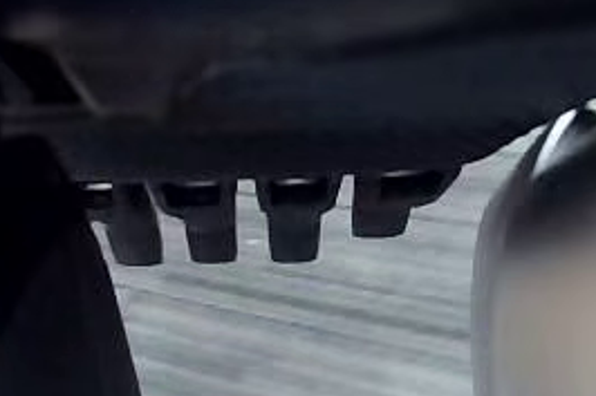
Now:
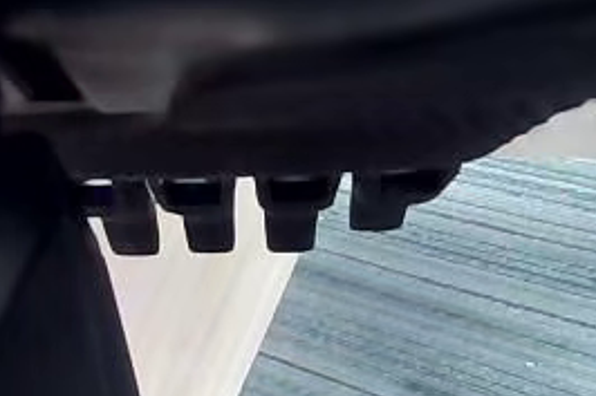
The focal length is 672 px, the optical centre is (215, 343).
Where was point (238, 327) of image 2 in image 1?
hidden
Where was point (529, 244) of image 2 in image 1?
hidden
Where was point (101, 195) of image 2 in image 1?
on the gripper
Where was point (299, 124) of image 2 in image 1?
on the gripper
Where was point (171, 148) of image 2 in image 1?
on the gripper
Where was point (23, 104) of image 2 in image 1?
on the gripper
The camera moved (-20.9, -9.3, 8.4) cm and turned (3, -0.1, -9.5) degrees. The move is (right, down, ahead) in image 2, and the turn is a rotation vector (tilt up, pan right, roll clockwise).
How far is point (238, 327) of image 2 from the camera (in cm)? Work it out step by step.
In image 1: hidden, so can't triangulate
Depth by eye ~ 65.4 cm
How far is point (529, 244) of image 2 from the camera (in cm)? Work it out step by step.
In image 1: hidden, so can't triangulate
Depth by eye ~ 59.8 cm
